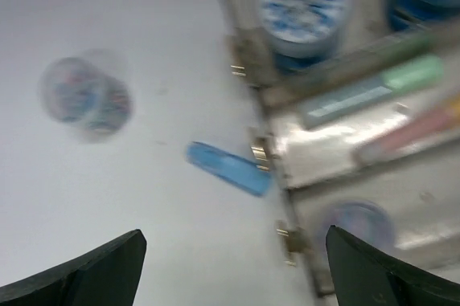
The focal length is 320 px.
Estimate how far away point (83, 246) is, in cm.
33.0
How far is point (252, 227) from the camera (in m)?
0.29
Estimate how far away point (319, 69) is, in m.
0.23
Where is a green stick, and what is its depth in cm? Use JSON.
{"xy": [413, 73], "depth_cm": 24.7}
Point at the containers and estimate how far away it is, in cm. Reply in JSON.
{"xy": [359, 226], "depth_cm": 22.8}
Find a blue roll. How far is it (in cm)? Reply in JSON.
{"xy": [297, 19], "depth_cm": 21.4}
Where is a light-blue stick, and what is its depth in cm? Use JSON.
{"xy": [228, 168], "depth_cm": 28.7}
